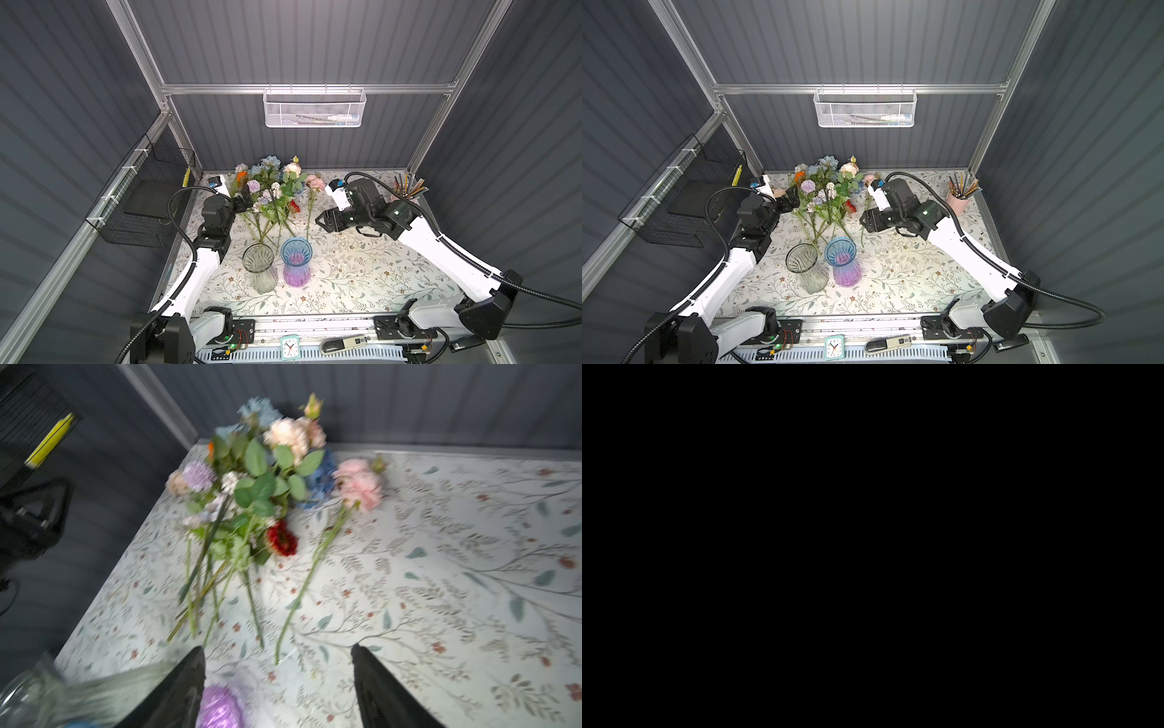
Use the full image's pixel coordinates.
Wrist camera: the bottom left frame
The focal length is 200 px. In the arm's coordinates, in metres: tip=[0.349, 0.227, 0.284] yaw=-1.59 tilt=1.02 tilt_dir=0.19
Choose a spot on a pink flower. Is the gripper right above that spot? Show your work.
Pink flower: pixel (358, 484)
Going straight down, the gripper lands at: (334, 662)
Gap right in the image ≈ 0.083 m
Gap up in the image ≈ 0.251 m
Image right, in the arm's axes = (cos(yaw), sin(yaw)) = (cos(-1.59), sin(-1.59)) = (-0.019, -1.000)
Image up, in the arm's axes = (-sin(yaw), cos(yaw)) = (1.000, -0.019)
Move = gap right × image right + gap up × image up = 0.083 × (-0.019, -1.000) + 0.251 × (1.000, -0.019) = (0.249, -0.088) m
Target = tip + move = (0.349, 0.227) + (0.249, -0.088) = (0.598, 0.139) m
Length of the move = √(0.249² + (-0.088)²) = 0.264 m
Lined up (within 0.02 m)? 0.264 ≥ 0.02, so no
